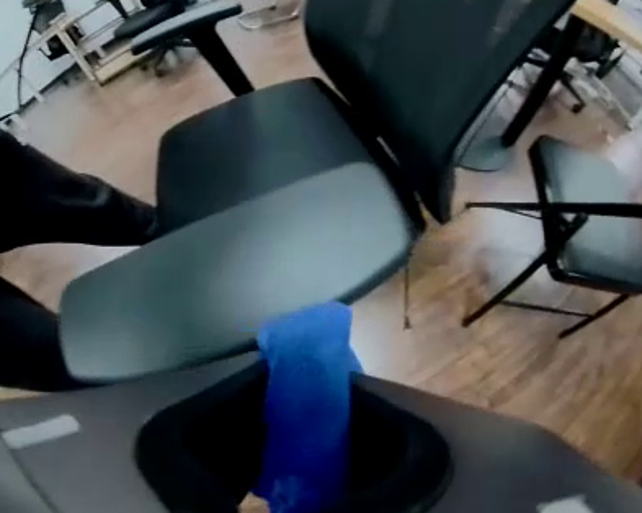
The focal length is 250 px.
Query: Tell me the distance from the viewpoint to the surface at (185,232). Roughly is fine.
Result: 14 centimeters
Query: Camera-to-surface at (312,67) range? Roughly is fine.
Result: 130 centimeters
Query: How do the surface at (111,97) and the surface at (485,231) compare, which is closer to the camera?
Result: the surface at (485,231)
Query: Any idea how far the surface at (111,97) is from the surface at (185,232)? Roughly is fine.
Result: 267 centimeters
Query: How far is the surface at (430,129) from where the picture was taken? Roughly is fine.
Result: 24 centimeters
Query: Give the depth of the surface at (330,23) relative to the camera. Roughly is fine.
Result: 31 centimeters
